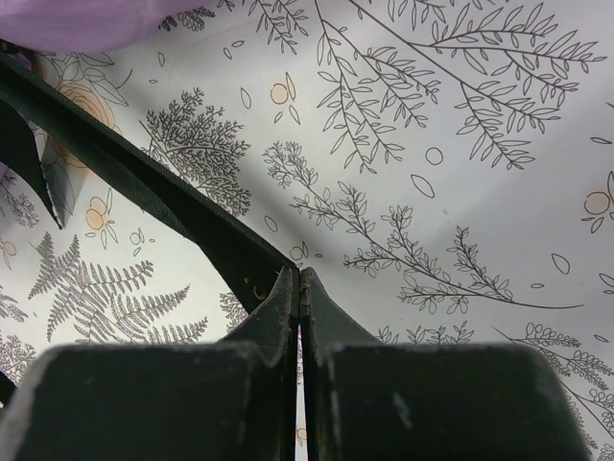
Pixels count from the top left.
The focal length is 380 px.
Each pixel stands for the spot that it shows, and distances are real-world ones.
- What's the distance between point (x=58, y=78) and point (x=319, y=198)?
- about 13.2 centimetres
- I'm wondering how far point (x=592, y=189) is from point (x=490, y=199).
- about 3.1 centimetres
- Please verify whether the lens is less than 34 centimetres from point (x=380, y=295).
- yes
